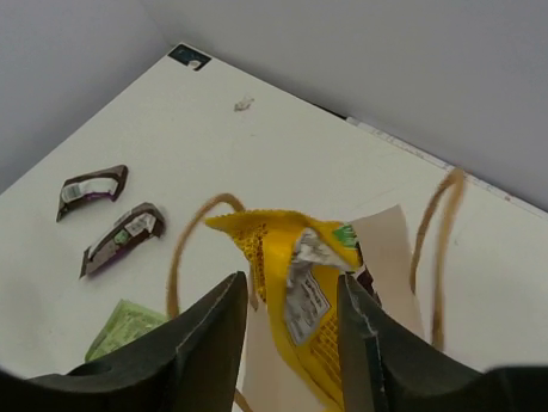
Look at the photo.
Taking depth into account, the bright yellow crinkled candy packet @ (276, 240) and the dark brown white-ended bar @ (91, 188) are 567 millimetres apart.
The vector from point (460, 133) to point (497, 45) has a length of 120 millimetres.
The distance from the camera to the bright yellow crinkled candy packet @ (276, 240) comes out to 171 millimetres.
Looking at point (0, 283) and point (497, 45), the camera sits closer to point (497, 45).
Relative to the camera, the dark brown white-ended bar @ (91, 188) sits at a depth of 676 millimetres.
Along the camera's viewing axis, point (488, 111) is 393 millimetres out.
